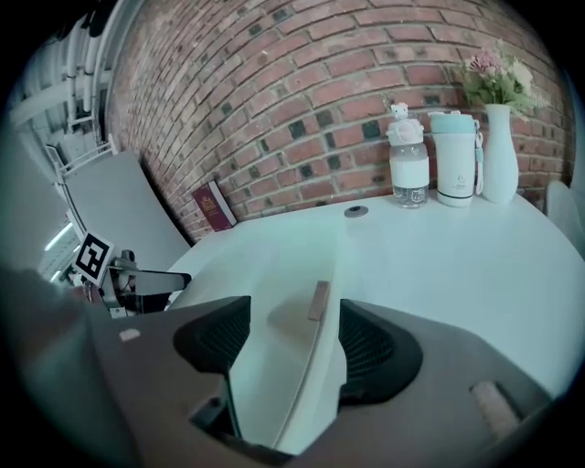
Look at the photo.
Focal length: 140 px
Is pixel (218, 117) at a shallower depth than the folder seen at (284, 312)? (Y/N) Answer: N
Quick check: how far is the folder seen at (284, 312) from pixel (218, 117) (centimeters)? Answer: 57.1 centimeters
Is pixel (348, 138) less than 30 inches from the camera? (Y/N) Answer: Y
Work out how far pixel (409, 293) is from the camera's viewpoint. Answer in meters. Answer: 0.120 meters
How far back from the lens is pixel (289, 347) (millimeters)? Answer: 125 millimeters
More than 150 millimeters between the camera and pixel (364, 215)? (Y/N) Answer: Y
